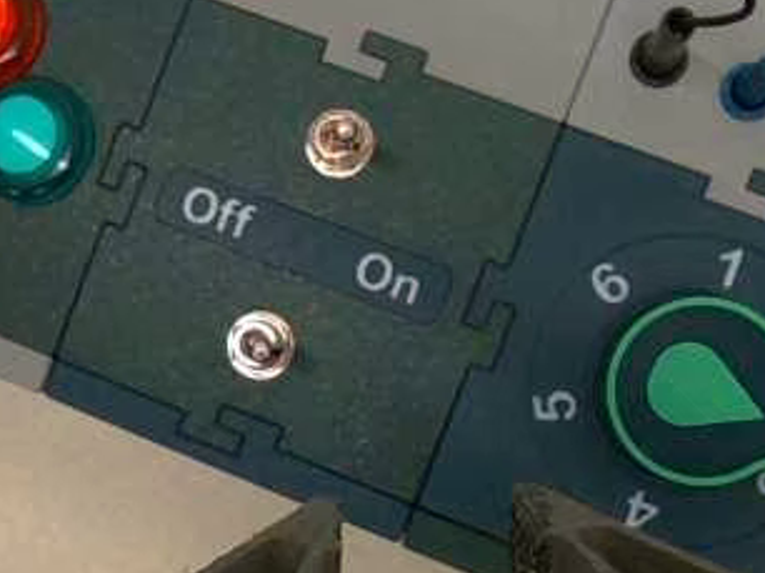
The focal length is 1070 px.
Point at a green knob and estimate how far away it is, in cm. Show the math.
Position in the image: (728, 396)
Edge pixels: (752, 311), (752, 476)
Size in the image = 476 - 311 = 165 px
Real size: about 3.9 cm
Depth = focal length * real size / size in the image = 1070 * 3.9 / 165 = 25.3 cm
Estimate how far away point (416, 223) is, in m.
0.264
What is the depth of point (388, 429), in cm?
26.5
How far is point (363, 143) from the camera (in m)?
0.265
